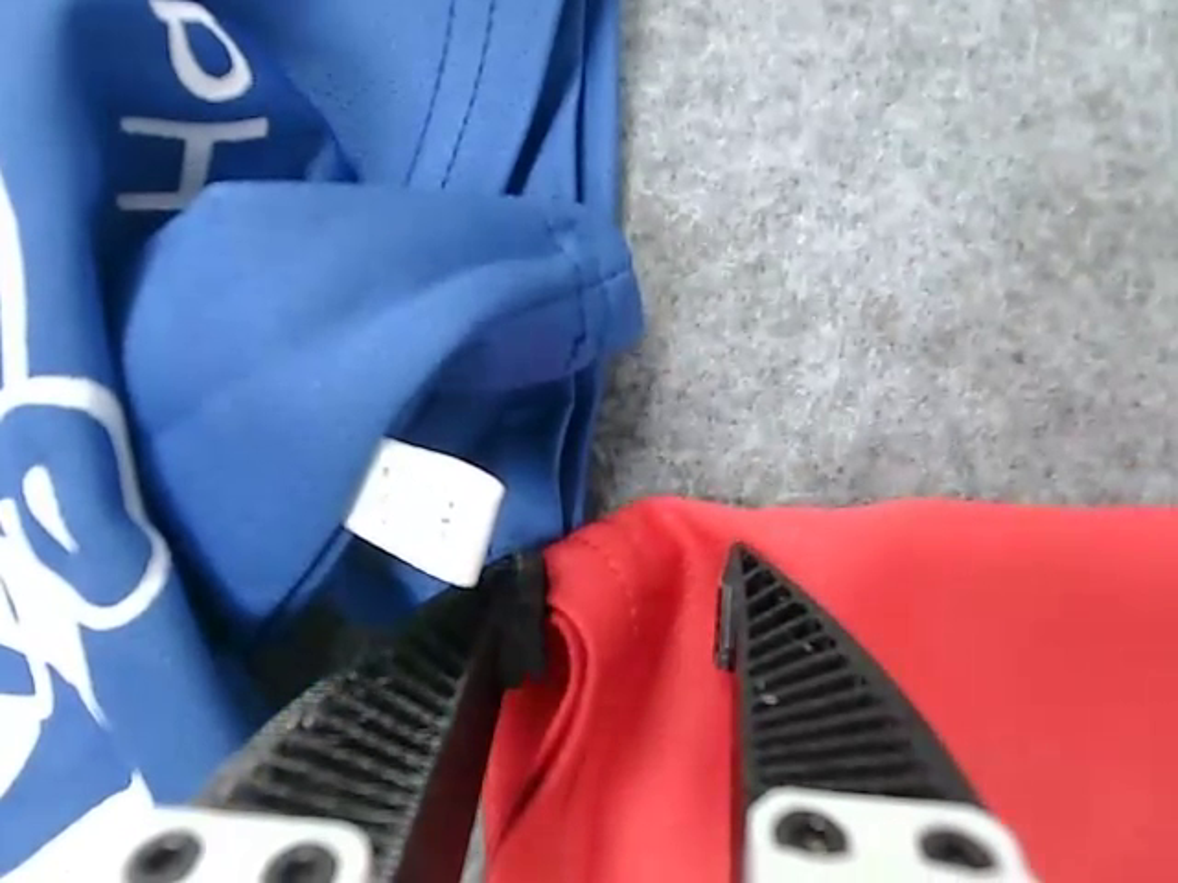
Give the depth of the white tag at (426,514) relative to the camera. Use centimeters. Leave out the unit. 9.2
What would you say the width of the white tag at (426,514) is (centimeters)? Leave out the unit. 1.6
